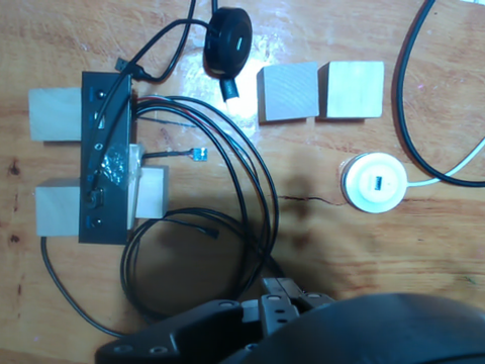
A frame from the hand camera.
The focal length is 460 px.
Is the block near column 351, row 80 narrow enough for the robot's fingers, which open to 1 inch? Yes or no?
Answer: No.
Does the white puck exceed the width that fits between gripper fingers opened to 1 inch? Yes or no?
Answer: Yes.
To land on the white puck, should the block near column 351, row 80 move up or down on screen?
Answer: Down.
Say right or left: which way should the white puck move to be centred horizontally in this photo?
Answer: Left.
